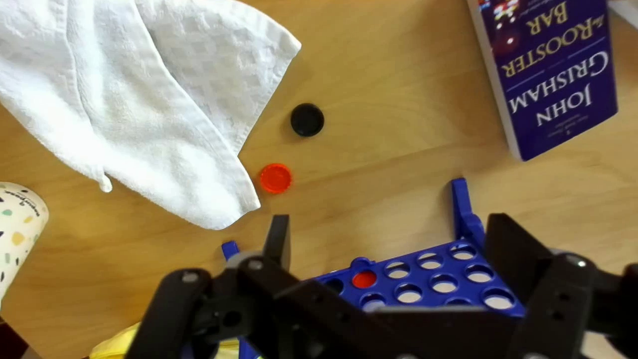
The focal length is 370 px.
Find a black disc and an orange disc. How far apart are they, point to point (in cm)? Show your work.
Black disc: at (307, 119), depth ≈ 34.2 cm
Orange disc: at (275, 177), depth ≈ 36.9 cm
Gap across the image ≈ 6.4 cm
Depth gap = 36.9 − 34.2 = 2.7 cm
Total distance = √(gap across the image² + depth gap²) = √(6.4² + 2.7²) = 6.9 cm
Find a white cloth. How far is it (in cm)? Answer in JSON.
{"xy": [150, 100], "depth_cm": 30.0}
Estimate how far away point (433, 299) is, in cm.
31.8
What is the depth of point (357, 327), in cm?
8.2
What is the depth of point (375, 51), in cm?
32.5
